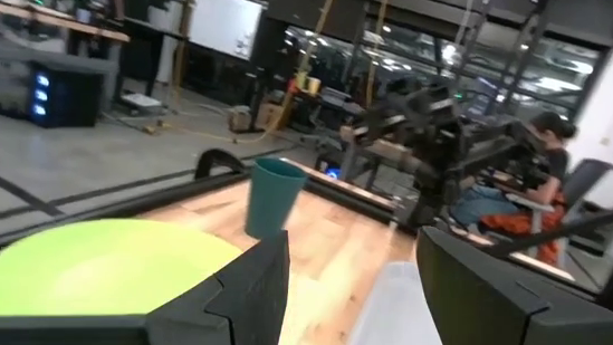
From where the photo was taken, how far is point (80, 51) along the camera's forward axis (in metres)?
3.013

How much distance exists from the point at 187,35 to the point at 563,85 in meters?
4.139

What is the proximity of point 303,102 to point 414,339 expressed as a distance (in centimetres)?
428.2

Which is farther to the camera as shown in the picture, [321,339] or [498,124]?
[498,124]

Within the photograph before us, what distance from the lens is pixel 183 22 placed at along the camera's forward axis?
3.757 metres

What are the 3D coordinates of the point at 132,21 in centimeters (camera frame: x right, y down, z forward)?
(-159.4, -138.0, 337.6)

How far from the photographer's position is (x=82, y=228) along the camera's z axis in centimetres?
40.1

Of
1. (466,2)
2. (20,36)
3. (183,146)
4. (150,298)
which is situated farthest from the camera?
(466,2)

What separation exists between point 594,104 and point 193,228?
465.3 centimetres

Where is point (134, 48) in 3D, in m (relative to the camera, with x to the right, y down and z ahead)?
(-1.690, -1.218, 3.624)

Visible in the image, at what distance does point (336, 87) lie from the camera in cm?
449.4

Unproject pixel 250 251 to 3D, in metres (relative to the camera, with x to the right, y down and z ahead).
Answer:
(-0.014, 0.019, 0.088)

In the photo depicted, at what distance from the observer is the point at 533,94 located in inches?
161.94

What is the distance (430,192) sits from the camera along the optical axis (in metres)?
0.740

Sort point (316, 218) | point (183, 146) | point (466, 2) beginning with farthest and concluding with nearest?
point (466, 2)
point (183, 146)
point (316, 218)

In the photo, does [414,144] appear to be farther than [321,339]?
Yes

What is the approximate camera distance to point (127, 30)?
130.04 inches

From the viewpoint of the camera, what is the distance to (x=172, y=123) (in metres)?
4.254

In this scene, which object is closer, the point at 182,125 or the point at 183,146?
the point at 183,146

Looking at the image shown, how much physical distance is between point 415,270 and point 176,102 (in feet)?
15.747

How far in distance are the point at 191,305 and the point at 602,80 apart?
4.925 meters

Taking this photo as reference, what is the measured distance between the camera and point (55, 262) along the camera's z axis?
14.05 inches

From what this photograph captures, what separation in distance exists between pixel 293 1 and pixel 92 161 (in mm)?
2771
